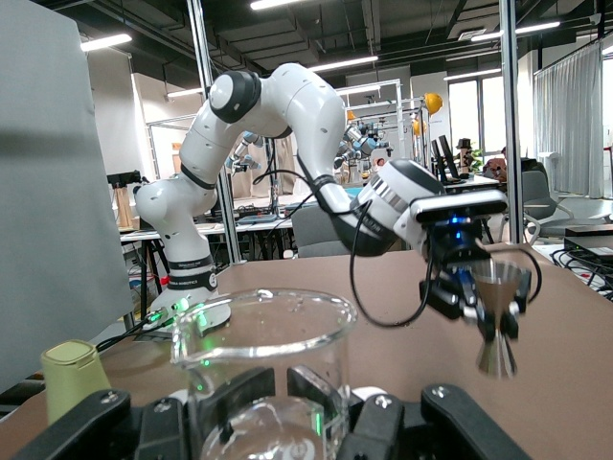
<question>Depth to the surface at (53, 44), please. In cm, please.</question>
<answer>149.0 cm.</answer>
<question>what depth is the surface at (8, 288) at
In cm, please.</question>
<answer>125.4 cm.</answer>
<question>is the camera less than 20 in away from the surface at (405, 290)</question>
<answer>No.</answer>
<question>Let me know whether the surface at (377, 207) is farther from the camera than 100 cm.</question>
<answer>No.</answer>
